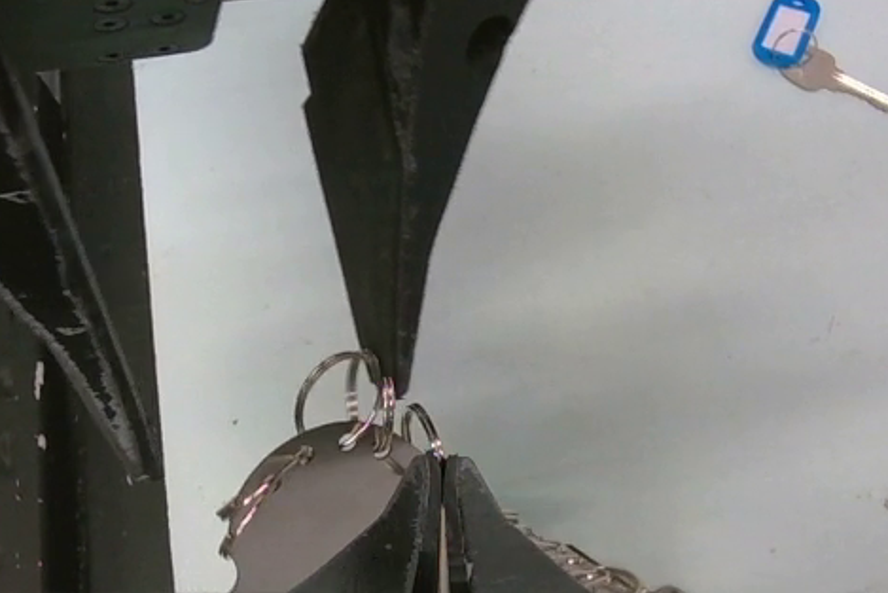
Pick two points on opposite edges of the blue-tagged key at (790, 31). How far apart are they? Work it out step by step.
Physical size ≈ 2.4 cm
Endpoints: (763, 19), (811, 41)
Apparent size = √((811 - 763)² + (41 - 19)²) = 53 px
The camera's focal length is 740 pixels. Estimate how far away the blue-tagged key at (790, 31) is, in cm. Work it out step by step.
Depth = focal length · physical size / apparent size = 740 · 2.4 / 53 = 33.5 cm
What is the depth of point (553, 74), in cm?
32.8
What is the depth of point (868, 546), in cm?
25.3
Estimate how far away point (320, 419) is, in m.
0.272
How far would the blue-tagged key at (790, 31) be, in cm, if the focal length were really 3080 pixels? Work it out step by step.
Depth = focal length · physical size / apparent size = 3080 · 2.4 / 53 = 139.5 cm
